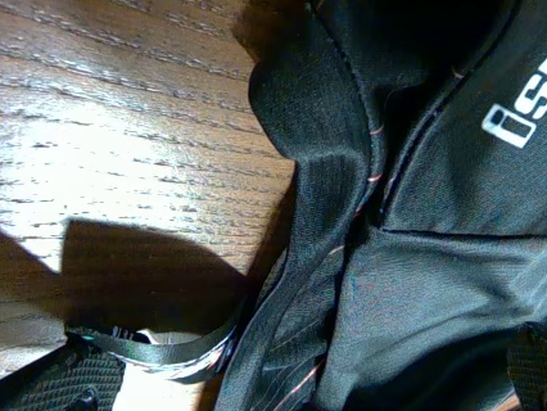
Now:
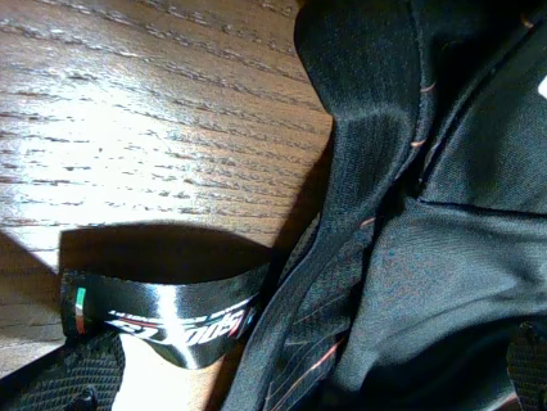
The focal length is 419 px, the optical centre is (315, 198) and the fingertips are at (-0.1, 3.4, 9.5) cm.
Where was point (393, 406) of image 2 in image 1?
out of view
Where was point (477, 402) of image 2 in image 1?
out of view
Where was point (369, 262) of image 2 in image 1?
[340, 288]
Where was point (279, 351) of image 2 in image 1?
[258, 377]
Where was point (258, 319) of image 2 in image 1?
[235, 349]
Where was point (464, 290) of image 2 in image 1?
[438, 309]
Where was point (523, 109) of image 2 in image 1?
[469, 144]
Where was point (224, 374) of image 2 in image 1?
[204, 406]
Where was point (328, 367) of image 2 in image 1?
[308, 391]
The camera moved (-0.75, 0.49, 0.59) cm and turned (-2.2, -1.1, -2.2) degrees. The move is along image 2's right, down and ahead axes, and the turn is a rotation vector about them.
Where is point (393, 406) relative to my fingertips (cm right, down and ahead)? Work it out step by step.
Same point in image 1: out of view, so can't triangulate
Estimated depth ≈ 17.1 cm
Right of the camera = (x - centre x) × depth / focal length = (393 - 315) × 17.1 / 419 = 3.2 cm
Down from the camera = (y - centre y) × depth / focal length = (406 - 198) × 17.1 / 419 = 8.5 cm
From the fingertips = (right, down, depth) - fingertips = (3.2, 8.5, 17.1) - (-0.1, 3.4, 9.5) = (3.3, 5.1, 7.6) cm
Is that point where the fingertips would close? no
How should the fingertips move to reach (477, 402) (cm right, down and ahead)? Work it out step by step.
Same point in image 1: out of view, so can't triangulate
Estimated depth ≈ 17.4 cm
Right of the camera = (x - centre x) × depth / focal length = (477 - 315) × 17.4 / 419 = 6.7 cm
Down from the camera = (y - centre y) × depth / focal length = (402 - 198) × 17.4 / 419 = 8.5 cm
From the fingertips = (right, down, depth) - fingertips = (6.7, 8.5, 17.4) - (-0.1, 3.4, 9.5) = (6.8, 5.1, 7.9) cm
Is that point where the fingertips would close? no
